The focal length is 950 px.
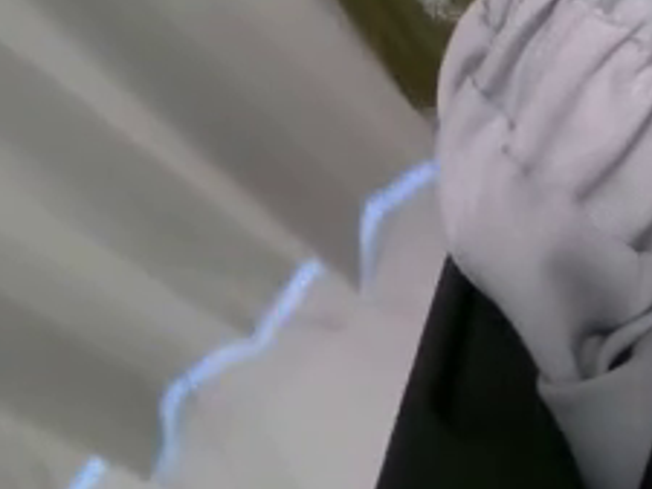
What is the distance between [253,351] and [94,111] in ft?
1.659

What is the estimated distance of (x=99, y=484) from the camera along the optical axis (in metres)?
1.583

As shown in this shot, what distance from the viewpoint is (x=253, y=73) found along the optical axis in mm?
1268

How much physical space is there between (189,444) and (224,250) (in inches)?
12.43

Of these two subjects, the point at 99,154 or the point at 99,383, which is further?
the point at 99,383

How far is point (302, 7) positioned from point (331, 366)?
21.13 inches

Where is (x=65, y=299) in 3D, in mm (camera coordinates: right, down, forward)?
(-348, 73, 1371)

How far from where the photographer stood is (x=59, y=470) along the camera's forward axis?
154.0cm

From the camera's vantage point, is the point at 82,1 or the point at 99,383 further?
the point at 99,383

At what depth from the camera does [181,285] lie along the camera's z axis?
1430 millimetres

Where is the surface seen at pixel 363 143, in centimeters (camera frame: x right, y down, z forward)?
(6.2, -15.5, 143.0)

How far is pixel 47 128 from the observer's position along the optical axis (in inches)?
46.86

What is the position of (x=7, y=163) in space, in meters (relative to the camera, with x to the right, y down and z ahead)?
(-0.374, -0.100, 1.193)

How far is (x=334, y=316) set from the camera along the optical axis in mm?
1481

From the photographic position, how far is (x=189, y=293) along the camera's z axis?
1.450 meters

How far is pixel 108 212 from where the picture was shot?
4.266ft

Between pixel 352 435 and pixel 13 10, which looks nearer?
pixel 13 10

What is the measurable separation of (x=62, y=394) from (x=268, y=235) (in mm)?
358

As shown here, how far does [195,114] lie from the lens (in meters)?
1.261

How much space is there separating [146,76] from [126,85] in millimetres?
26

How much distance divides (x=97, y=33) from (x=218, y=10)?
14.9 cm
